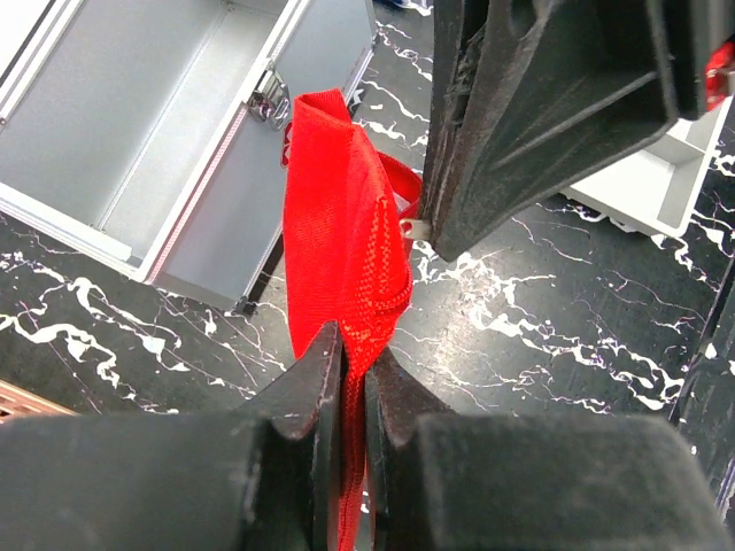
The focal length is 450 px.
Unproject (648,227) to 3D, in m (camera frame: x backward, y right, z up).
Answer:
(-0.404, 0.262, 0.046)

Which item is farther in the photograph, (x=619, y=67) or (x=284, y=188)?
(x=284, y=188)

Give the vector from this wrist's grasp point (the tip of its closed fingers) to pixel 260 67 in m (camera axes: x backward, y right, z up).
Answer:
(-0.094, -0.052, 0.134)

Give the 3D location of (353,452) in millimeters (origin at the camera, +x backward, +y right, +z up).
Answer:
(-111, -1, -43)

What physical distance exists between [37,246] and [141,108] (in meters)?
0.146

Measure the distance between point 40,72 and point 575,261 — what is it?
0.446 meters

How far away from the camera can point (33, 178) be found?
30.9cm

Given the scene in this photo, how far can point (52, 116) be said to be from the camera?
0.305 meters

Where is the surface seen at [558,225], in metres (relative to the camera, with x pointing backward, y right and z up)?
(-0.423, 0.188, 0.050)

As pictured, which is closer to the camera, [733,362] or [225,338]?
[225,338]

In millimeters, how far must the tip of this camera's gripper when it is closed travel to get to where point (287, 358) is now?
250

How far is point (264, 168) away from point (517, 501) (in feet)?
0.923

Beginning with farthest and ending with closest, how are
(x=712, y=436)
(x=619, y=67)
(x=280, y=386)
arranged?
(x=712, y=436), (x=619, y=67), (x=280, y=386)

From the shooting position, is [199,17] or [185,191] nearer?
[185,191]

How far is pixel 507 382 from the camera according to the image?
1.326 ft

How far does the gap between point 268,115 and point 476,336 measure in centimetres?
26.0

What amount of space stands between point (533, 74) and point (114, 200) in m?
0.361

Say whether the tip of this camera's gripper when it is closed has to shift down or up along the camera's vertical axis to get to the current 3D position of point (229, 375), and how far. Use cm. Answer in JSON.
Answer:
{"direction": "down", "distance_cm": 6.4}

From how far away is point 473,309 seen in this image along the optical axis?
407mm

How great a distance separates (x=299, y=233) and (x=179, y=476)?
0.525 ft

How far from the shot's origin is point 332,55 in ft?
1.014

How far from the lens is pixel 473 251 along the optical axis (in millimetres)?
412

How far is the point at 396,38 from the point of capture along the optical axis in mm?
425

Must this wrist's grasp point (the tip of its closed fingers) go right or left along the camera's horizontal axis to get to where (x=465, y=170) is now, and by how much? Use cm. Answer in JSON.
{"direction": "right", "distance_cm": 3.2}

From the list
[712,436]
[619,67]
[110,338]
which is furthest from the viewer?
[712,436]

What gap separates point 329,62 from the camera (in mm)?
308

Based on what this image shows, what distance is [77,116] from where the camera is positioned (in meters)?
0.321
